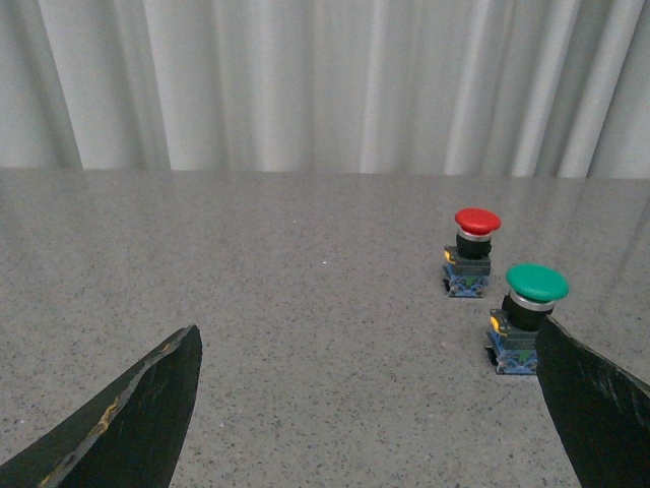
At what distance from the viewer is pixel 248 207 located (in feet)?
1.825

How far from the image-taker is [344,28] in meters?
0.601

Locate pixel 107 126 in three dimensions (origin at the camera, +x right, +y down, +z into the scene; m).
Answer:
(-0.361, -0.204, 0.667)

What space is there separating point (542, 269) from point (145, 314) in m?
0.320

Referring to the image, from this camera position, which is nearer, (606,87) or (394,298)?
(394,298)

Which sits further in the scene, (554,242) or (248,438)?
(554,242)

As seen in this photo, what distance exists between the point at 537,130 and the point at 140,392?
724mm

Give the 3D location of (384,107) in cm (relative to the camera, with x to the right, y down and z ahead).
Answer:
(9.3, -22.3, 63.2)

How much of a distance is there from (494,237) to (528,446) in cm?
28.5

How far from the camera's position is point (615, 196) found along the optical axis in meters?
0.595

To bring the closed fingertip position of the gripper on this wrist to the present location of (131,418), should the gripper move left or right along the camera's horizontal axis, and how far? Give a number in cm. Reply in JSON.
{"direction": "left", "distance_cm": 4.2}

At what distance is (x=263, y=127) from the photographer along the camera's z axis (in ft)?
2.154

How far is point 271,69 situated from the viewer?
612 mm

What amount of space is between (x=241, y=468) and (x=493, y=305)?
0.253 meters

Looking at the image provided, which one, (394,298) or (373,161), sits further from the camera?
(373,161)

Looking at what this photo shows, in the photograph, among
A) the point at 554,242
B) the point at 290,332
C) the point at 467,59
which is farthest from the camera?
the point at 467,59

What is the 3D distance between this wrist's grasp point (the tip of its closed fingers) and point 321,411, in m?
0.186

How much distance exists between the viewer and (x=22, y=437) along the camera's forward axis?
24.9 centimetres

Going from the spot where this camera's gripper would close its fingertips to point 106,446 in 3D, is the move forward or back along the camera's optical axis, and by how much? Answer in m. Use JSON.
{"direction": "back", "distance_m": 0.039}

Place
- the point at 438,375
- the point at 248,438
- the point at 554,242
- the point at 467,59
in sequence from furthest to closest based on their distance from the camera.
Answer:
the point at 467,59, the point at 554,242, the point at 438,375, the point at 248,438

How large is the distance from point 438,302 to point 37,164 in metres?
0.720

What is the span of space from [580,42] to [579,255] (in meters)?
0.371

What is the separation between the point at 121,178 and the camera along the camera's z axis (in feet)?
2.180

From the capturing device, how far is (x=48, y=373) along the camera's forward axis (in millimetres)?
295

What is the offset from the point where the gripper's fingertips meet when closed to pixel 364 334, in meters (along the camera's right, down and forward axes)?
(0.023, 0.048, 0.230)

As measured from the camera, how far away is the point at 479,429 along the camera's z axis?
0.254 metres

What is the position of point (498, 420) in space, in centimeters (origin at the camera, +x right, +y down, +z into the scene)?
(11.2, 11.0, 26.0)
